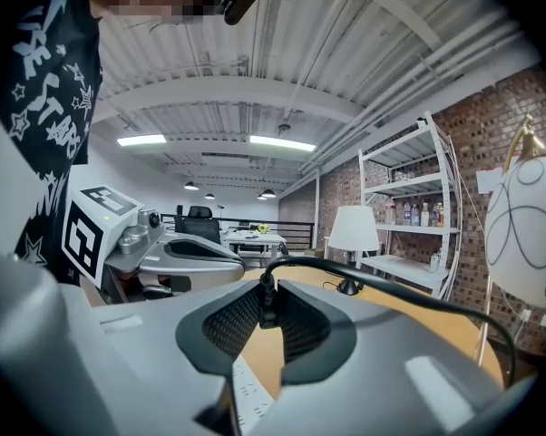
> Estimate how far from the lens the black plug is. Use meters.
0.09 m
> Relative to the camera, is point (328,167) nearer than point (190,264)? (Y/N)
N
